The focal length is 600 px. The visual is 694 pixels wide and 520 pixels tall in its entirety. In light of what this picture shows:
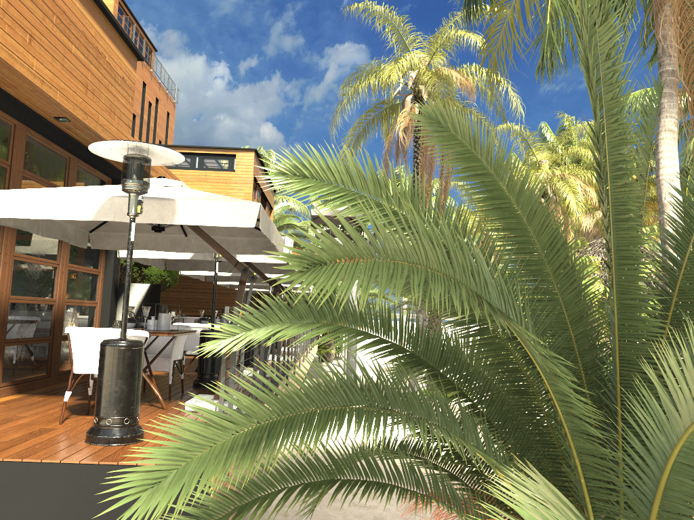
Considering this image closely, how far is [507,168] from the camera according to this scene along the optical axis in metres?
4.03

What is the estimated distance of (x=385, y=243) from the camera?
2220mm

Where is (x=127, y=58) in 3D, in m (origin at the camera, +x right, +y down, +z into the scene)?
(-3.26, -2.82, 8.90)

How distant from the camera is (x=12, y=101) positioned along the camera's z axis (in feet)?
19.3

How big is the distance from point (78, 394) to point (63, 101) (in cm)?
313

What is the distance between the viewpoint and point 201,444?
8.16 feet

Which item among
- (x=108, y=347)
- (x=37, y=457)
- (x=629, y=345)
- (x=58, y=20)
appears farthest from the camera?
(x=58, y=20)

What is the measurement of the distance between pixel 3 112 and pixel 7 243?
130 centimetres

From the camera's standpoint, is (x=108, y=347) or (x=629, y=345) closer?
(x=629, y=345)

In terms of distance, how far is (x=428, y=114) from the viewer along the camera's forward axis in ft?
14.7

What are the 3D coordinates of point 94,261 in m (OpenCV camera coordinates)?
(-3.53, 0.18, 8.41)

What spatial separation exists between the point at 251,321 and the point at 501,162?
199 cm

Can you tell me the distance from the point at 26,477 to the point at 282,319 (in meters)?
1.84

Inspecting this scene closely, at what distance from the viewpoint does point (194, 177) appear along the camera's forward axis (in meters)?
22.4

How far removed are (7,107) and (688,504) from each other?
20.6 ft

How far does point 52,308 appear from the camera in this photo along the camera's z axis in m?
7.20

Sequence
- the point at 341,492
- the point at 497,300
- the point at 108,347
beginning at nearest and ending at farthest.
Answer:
the point at 497,300 < the point at 108,347 < the point at 341,492

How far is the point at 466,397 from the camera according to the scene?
11.9 ft

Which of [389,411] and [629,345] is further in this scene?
[629,345]

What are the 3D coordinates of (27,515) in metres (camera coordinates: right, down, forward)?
(-1.96, 1.64, 3.68)

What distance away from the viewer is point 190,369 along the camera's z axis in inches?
390

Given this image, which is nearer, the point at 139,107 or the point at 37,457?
the point at 37,457

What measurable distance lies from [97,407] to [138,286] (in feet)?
20.7
